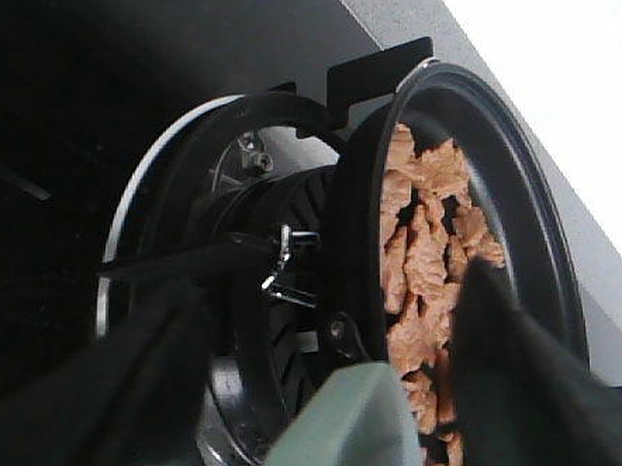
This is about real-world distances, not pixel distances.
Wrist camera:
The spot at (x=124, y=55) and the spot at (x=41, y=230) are 7 cm apart.
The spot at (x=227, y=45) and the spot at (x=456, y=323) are 18 cm apart.
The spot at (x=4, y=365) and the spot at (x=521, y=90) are 45 cm apart.
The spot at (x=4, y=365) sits 18 cm from the camera.
